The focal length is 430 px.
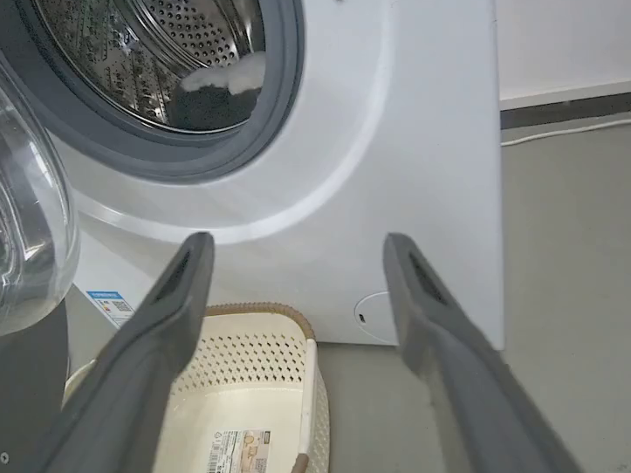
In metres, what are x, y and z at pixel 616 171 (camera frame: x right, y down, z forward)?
(0.503, -0.109, 0.736)

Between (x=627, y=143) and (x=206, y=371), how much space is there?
2.667 feet

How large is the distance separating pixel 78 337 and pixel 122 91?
513 mm

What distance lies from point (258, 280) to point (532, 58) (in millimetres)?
661

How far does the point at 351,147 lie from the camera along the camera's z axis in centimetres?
38.7

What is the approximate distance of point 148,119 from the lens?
0.538 metres

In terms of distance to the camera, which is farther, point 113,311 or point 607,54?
point 607,54

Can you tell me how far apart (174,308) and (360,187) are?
12.86 inches

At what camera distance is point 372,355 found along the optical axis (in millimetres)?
614

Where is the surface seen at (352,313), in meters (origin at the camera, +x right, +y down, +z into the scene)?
(0.044, 0.096, 0.543)

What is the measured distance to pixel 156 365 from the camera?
75 millimetres

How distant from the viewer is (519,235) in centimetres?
69.8

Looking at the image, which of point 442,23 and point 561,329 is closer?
point 442,23

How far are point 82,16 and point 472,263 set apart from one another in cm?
54.9

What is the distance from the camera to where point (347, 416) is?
0.561 m

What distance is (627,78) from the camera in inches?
30.83

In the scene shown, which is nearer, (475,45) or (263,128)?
(475,45)

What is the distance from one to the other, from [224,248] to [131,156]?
14.9 centimetres

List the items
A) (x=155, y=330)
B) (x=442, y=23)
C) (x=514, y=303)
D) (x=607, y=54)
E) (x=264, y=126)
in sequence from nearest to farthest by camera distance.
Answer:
(x=155, y=330) → (x=442, y=23) → (x=264, y=126) → (x=514, y=303) → (x=607, y=54)

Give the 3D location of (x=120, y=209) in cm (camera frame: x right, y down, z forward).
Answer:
(-24.9, -3.4, 52.4)

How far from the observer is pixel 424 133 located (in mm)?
347

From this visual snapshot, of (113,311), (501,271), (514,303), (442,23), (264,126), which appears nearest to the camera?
(442,23)

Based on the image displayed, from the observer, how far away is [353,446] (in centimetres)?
53.3
